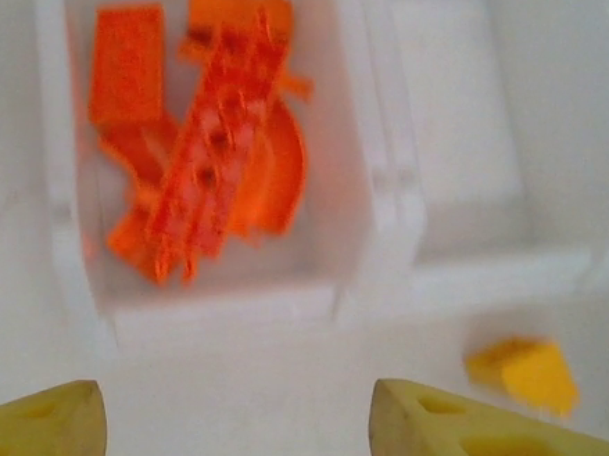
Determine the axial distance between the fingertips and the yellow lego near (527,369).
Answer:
5 in.
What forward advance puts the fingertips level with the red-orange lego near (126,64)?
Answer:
7 in.
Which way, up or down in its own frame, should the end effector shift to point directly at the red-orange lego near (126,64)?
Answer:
Up.
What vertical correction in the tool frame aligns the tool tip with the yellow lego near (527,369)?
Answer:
4 in down.
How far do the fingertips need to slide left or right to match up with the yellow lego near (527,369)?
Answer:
5 in to the right.
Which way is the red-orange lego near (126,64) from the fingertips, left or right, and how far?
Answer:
2 in to the left.
